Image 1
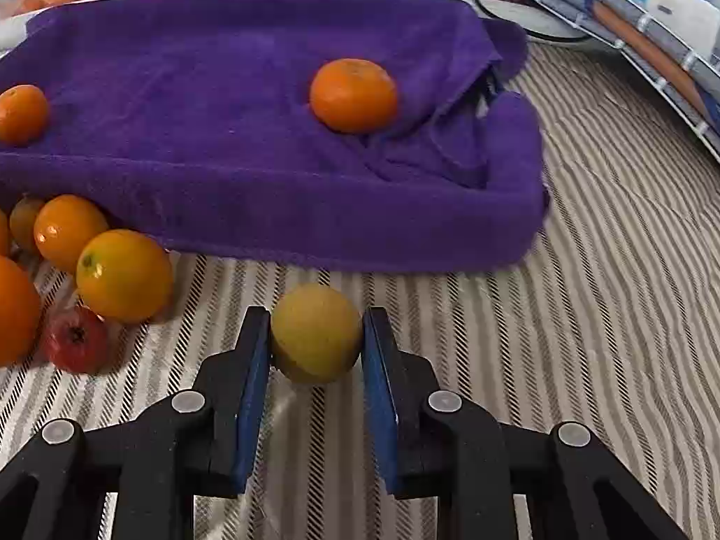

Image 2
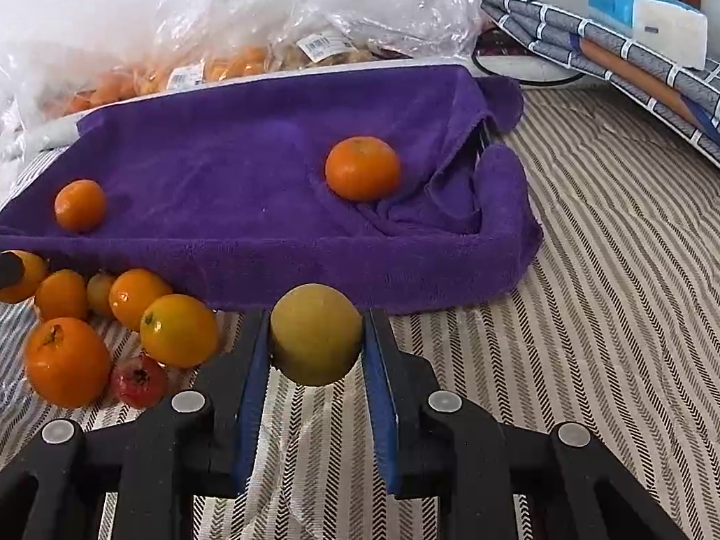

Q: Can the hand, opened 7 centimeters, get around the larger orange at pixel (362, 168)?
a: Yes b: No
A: a
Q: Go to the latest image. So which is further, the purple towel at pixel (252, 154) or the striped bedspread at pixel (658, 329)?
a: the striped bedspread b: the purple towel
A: b
